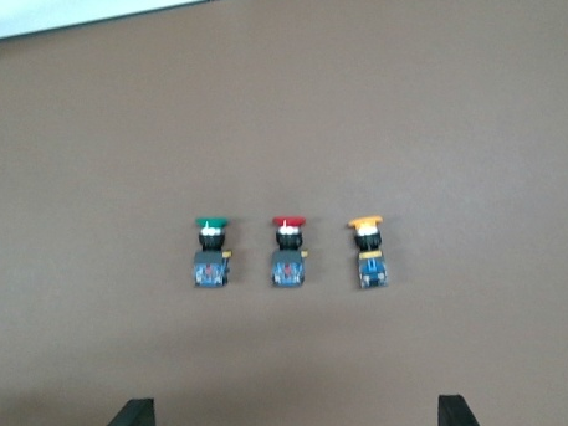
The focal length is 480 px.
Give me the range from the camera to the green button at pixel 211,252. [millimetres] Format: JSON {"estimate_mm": 550}
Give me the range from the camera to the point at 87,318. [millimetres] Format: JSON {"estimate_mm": 595}
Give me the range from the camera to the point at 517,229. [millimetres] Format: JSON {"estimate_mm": 527}
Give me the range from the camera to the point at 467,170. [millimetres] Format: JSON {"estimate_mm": 540}
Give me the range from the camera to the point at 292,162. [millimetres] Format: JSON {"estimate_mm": 571}
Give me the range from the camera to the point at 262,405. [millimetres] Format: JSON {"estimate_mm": 556}
